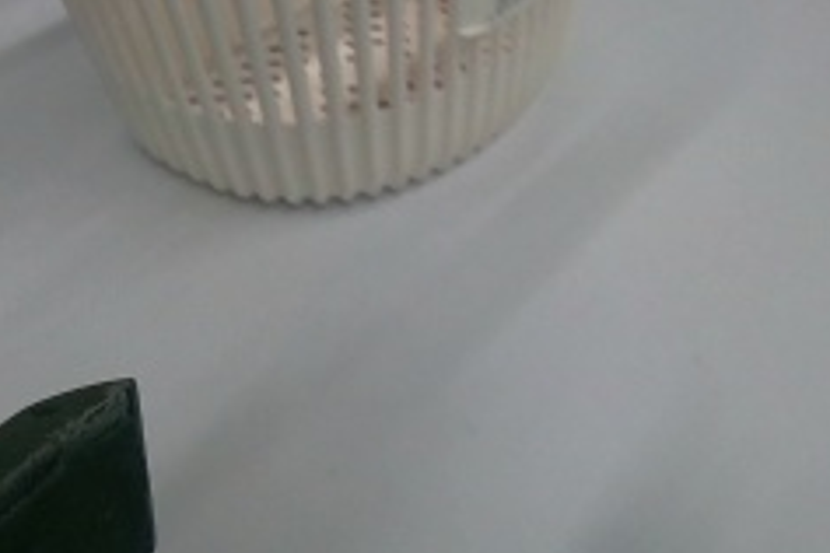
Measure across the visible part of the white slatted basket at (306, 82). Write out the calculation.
Actual size ≈ 12.3 cm
Opposite edges: (103, 70), (548, 70)
Size in the image = 548 - 103 = 445 px
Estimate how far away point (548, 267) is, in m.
0.204
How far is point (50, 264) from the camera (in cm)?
20.2
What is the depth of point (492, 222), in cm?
21.3
